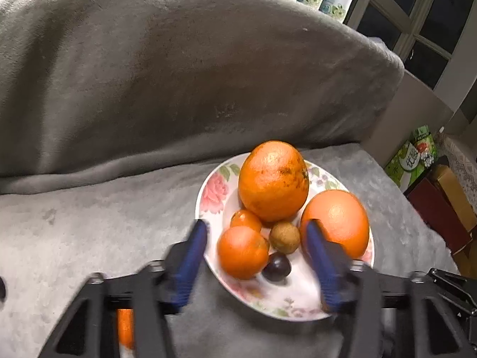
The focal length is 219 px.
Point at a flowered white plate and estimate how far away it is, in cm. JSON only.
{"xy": [204, 194], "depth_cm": 18.0}
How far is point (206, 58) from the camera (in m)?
0.164
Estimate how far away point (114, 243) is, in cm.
14.7
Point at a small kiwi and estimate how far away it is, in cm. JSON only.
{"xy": [285, 237], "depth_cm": 17.9}
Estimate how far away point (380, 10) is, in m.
1.015
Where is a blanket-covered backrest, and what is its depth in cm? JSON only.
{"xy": [154, 72], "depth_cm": 14.7}
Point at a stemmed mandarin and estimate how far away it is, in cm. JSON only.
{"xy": [241, 250], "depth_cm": 12.9}
